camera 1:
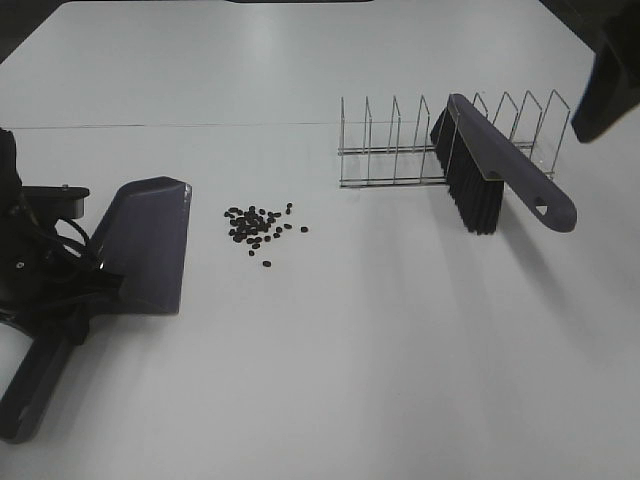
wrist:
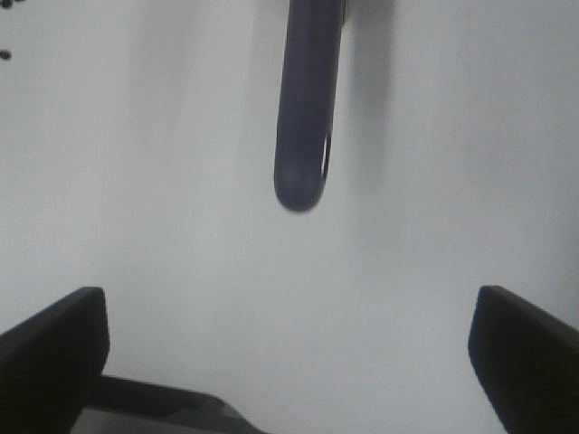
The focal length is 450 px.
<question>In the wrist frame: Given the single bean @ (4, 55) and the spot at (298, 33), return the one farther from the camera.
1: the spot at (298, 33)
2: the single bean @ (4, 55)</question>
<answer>2</answer>
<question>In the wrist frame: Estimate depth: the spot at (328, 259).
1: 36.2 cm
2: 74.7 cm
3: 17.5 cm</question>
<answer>1</answer>
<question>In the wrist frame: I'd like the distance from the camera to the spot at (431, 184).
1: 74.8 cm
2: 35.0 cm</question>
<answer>2</answer>
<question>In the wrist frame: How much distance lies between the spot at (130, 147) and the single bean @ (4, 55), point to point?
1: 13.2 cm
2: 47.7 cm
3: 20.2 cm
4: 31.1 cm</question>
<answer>1</answer>
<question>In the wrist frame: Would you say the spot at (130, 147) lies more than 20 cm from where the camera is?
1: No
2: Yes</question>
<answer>2</answer>
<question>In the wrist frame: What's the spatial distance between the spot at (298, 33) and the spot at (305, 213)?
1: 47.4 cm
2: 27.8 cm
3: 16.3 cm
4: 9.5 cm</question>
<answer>3</answer>
